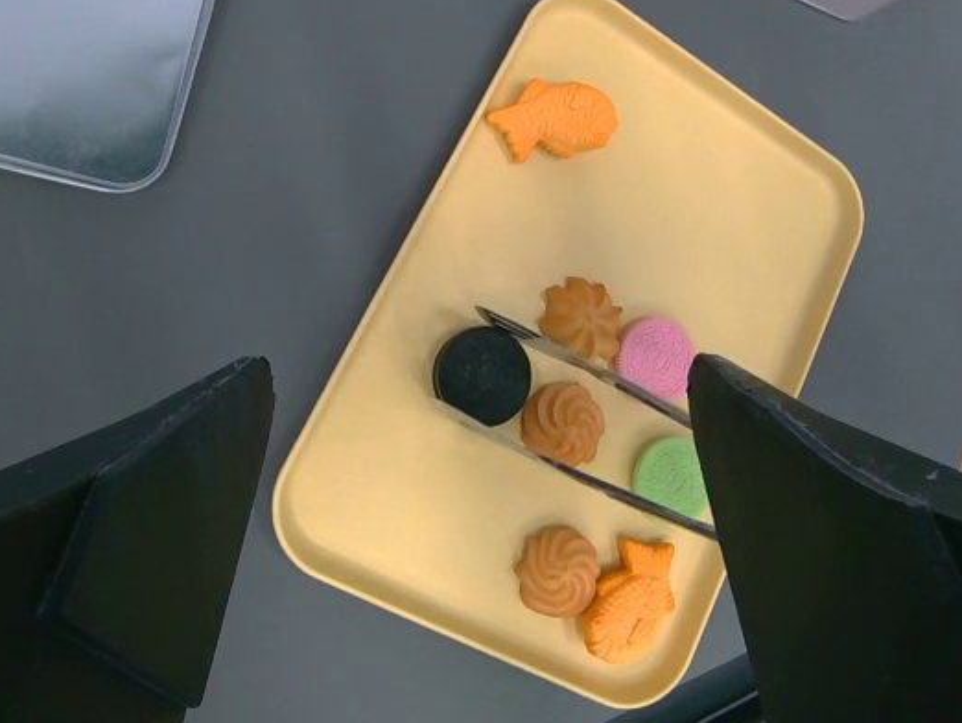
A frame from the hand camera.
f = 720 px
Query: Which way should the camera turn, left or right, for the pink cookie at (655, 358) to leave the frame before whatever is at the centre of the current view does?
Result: left
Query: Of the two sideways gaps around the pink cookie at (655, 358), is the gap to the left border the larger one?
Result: yes
